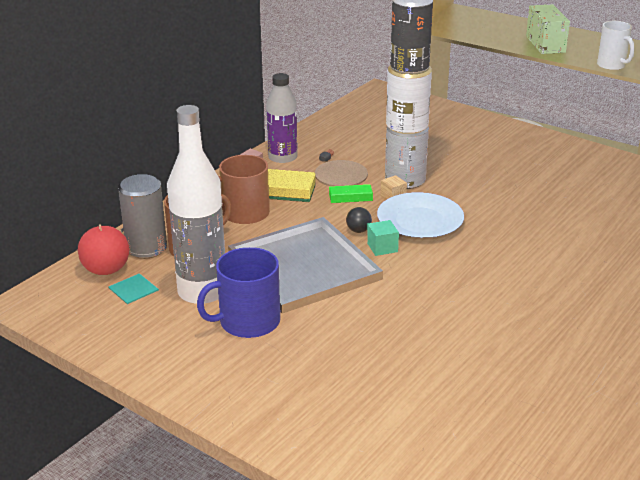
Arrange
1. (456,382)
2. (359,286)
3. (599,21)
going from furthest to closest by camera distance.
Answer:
(599,21), (359,286), (456,382)

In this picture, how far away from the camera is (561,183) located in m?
1.828

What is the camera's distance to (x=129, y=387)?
4.487 ft

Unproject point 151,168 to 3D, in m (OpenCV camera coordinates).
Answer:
(-0.369, -0.157, 2.231)

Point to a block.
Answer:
(350, 193)

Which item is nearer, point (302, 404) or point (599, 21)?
point (302, 404)

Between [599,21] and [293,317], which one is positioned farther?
[599,21]

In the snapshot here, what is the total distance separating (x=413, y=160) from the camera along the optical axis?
178.0 centimetres

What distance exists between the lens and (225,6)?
88.78 inches

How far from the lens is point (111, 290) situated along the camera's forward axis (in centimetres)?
155.5

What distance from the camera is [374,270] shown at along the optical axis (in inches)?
61.80

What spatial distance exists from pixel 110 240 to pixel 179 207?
0.171m

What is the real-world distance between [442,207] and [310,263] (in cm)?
27.5

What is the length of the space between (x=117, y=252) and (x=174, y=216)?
151 millimetres

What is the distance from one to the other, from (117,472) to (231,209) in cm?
83.8

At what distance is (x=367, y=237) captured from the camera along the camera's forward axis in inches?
65.20

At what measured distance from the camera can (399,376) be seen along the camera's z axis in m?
1.384

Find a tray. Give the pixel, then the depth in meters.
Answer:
[314,262], 1.613 meters

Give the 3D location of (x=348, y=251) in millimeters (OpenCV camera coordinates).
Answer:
(46, 18, 1639)
